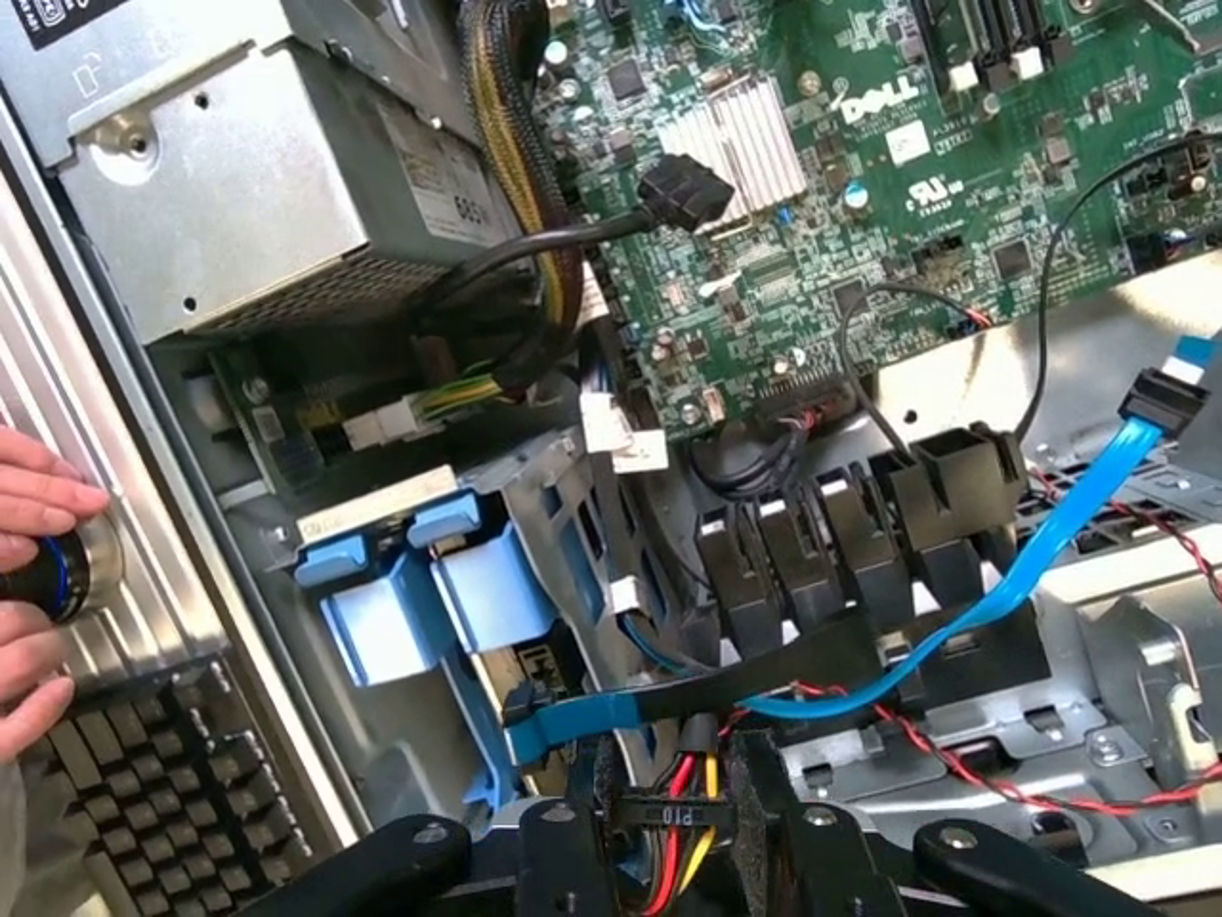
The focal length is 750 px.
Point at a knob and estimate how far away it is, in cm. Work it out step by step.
Pixel: (73, 572)
Endpoints: (43, 539), (83, 610)
Span in the image = sqrt((83 - 43)^2 + (610 - 539)^2) = 81 px
Physical span ≈ 4.0 cm
Distance = focal length * physical span / span in the image = 750 * 4.0 / 81 = 37.0 cm
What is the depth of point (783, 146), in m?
0.272
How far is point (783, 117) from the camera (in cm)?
27.2
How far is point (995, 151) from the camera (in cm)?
27.1
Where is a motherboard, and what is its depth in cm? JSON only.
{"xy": [902, 142], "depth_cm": 27.4}
